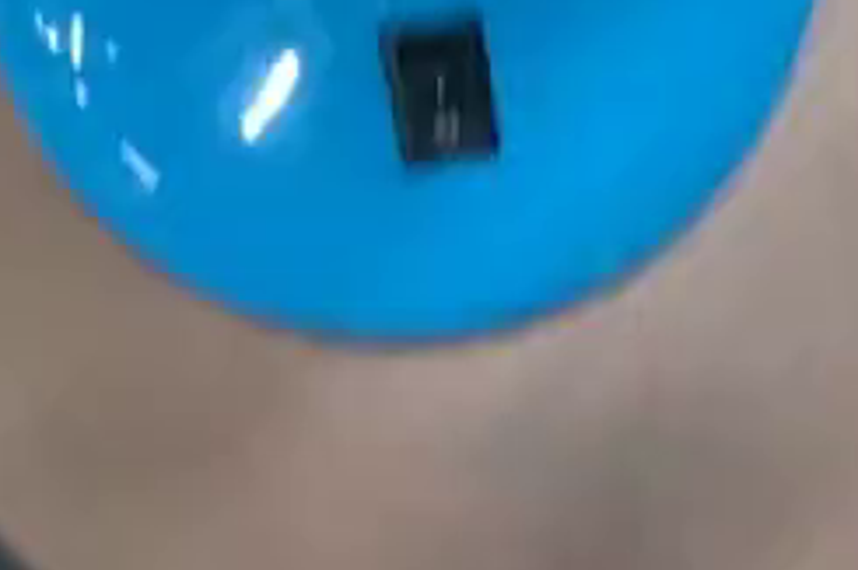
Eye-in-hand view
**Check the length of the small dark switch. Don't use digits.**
Two centimetres

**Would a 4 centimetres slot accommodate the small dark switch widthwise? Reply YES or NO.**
YES

